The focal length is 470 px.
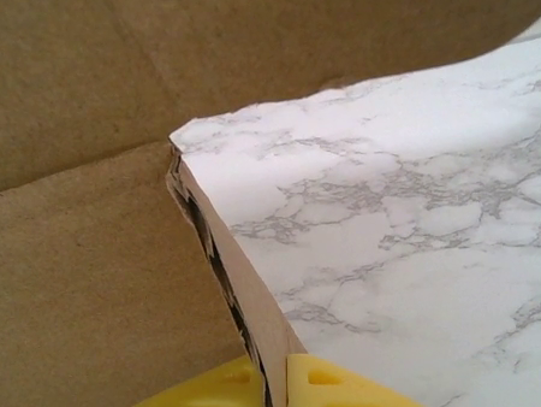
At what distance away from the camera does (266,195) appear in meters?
0.370

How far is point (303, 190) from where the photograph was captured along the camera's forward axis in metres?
0.359

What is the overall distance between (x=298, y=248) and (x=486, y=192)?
0.416 ft

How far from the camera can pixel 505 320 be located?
0.239 meters

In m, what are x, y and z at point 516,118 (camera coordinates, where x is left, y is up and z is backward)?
(-0.178, 0.061, -0.337)

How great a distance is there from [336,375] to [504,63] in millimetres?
385

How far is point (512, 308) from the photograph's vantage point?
24.2 cm

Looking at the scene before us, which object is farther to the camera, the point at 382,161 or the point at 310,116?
the point at 310,116

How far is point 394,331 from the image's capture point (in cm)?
25.5

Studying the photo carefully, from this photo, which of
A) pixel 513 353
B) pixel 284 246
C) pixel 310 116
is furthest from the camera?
pixel 310 116

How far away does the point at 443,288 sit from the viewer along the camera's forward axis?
264 millimetres

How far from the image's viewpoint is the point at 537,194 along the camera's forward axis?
285 mm

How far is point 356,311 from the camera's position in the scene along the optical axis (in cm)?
27.2

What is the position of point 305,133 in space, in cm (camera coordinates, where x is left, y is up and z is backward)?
(-3.1, 6.1, -41.1)

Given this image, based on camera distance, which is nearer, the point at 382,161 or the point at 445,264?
the point at 445,264

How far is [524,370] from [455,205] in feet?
0.368

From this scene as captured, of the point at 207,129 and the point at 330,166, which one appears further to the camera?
the point at 207,129

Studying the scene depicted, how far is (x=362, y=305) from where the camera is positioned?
10.77 inches

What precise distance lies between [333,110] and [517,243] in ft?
0.673

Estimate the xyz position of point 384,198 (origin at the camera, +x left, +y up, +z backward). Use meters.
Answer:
(-0.079, 0.004, -0.326)

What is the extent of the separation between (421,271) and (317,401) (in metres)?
0.220

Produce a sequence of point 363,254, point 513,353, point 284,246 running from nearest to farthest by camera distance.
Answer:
point 513,353, point 363,254, point 284,246

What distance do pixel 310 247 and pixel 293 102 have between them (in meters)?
0.183
